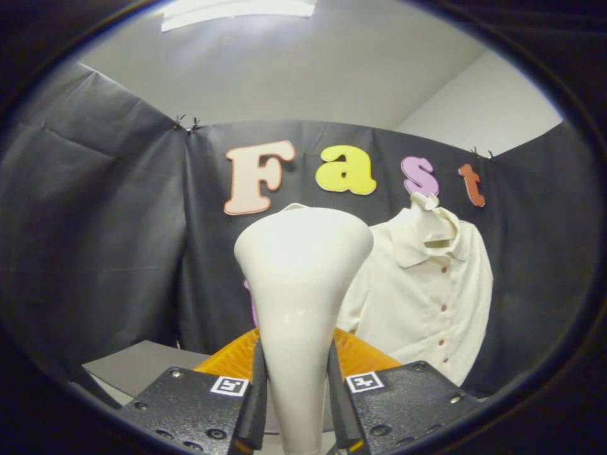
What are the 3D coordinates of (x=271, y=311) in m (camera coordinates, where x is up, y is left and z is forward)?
(-0.051, 0.017, 0.102)

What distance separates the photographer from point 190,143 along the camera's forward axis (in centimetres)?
73.3

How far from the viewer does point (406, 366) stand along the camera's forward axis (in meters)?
0.062

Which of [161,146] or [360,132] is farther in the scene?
[360,132]

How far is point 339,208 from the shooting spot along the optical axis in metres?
0.732

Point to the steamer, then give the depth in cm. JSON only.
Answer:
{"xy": [301, 278], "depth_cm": 10.4}

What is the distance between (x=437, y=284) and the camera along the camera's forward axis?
0.337m

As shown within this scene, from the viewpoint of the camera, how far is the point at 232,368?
0.241 ft

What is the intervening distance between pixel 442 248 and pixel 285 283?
387mm

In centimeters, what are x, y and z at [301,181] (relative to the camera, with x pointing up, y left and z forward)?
(19.3, 0.5, 74.5)

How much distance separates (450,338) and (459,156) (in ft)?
3.976

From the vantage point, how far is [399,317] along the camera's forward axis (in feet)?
1.039

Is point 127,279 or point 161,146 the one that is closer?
point 127,279

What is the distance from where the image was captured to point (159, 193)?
0.577 m

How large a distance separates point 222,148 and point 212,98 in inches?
51.34

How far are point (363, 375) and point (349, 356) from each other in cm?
2.8

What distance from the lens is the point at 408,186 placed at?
786 millimetres

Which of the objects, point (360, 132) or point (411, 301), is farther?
point (360, 132)
